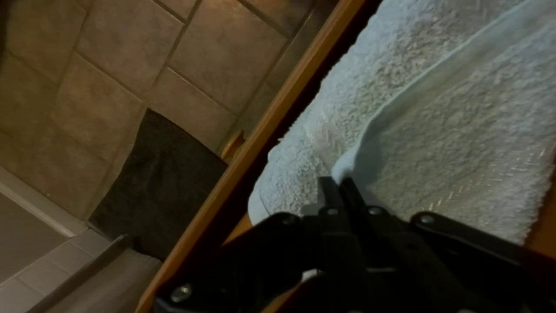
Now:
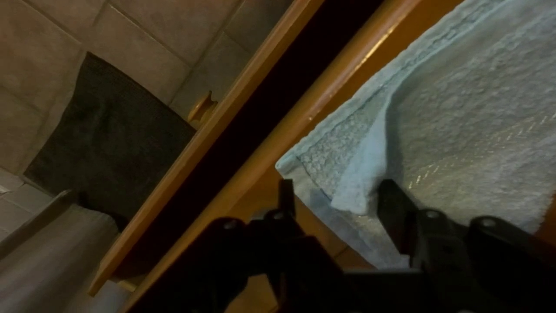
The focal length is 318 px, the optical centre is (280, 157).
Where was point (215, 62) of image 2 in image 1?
[258, 111]
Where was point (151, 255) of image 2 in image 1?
hidden
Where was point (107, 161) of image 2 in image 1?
[159, 207]
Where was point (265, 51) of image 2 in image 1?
[287, 87]
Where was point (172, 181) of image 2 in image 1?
[203, 215]
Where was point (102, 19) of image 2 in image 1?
[161, 79]
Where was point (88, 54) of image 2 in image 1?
[148, 110]
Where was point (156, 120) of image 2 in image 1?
[204, 167]
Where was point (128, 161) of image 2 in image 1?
[178, 206]
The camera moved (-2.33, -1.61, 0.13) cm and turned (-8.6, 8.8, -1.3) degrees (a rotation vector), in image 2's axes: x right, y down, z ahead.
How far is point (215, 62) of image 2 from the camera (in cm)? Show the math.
Same point in image 1: (258, 111)
Lens distortion: small
Corrected for the turn = (258, 111) rotated by (8.6, -8.8, 1.3) degrees = (208, 58)
Disparity in x = 208 - 215 = -7 px, too small to triangulate
Depth ~ 104.0 cm
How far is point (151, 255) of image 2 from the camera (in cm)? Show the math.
Same point in image 1: hidden, so can't triangulate
Depth ~ 39.0 cm
